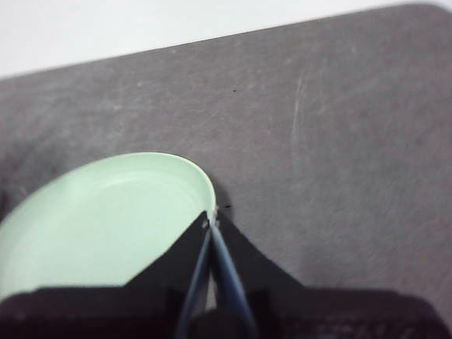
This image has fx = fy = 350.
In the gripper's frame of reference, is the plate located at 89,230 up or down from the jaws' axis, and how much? It's 110 millimetres down.
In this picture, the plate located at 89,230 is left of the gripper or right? Easy: left.
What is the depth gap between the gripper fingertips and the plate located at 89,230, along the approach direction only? Still 157 millimetres.
